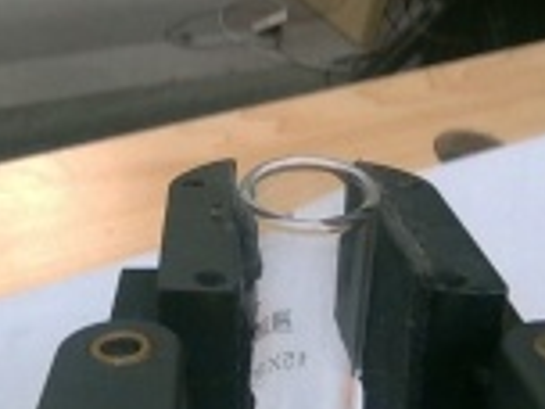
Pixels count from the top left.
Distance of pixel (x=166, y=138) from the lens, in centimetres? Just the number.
40.7
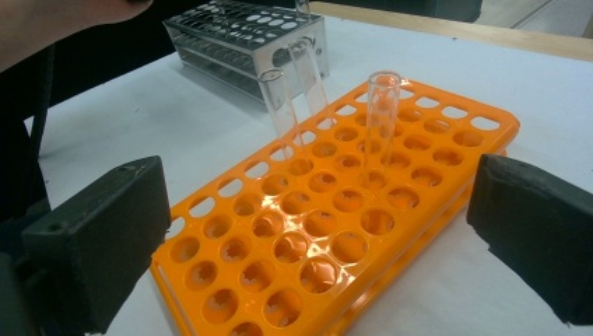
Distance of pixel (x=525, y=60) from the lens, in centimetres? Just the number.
33.5
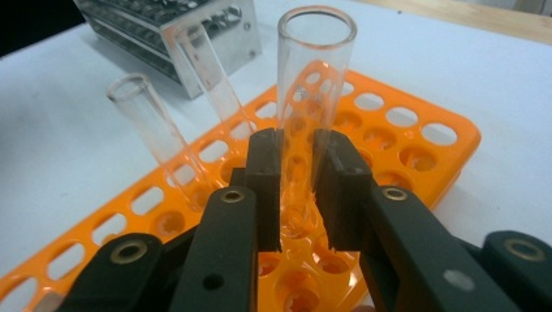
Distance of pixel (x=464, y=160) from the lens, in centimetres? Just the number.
14.3
